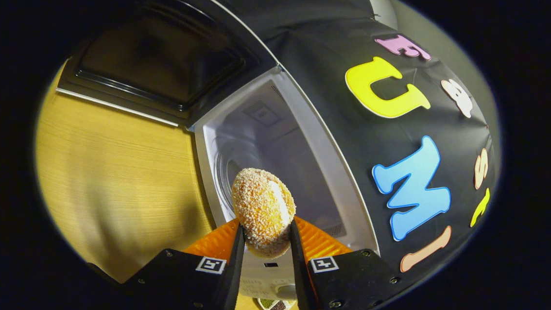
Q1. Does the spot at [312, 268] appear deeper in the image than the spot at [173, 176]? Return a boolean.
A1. False

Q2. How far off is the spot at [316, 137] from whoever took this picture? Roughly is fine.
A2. 7 inches

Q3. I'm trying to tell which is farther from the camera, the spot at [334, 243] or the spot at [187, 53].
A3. The spot at [187, 53]

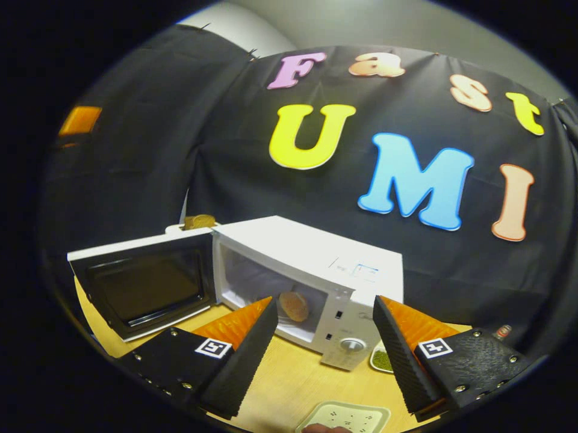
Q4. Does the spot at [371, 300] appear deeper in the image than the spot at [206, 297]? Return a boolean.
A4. False

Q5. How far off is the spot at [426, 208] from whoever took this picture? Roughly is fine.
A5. 18 inches

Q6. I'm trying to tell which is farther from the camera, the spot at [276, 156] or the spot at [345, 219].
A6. The spot at [276, 156]

